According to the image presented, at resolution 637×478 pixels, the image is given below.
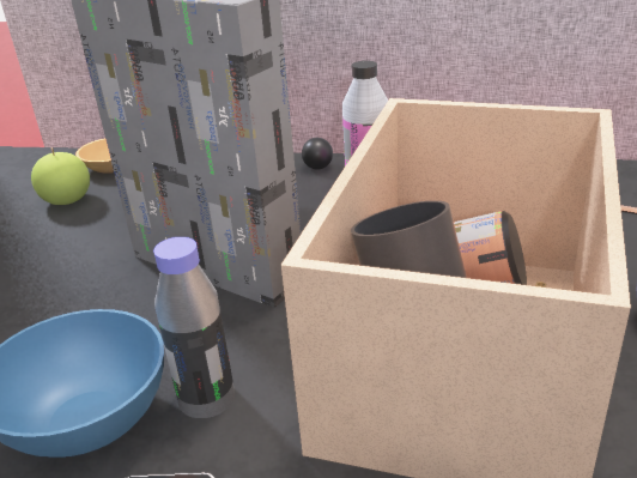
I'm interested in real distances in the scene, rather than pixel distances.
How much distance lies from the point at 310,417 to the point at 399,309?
0.407 feet

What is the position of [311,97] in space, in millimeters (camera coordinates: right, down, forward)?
(-11, -244, 1193)

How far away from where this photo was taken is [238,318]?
65.9 centimetres

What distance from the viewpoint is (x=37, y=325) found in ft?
1.882

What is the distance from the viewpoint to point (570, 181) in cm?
63.7

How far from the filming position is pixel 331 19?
1119mm

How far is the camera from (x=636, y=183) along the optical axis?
2.760 feet

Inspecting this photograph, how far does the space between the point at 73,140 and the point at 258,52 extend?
2.894ft

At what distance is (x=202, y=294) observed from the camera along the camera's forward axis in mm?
500

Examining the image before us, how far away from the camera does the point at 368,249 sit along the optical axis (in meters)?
0.494

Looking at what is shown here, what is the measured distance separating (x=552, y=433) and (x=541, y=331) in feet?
0.263

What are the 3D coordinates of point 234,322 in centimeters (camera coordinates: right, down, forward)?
(-8.0, 8.0, 65.3)

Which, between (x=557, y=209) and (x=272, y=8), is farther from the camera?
(x=557, y=209)

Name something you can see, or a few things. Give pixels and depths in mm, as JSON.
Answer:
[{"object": "bottle", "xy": [192, 331], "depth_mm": 502}, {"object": "box", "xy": [196, 121], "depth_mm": 608}]

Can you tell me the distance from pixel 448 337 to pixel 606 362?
0.090m

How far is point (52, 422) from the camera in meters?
0.549
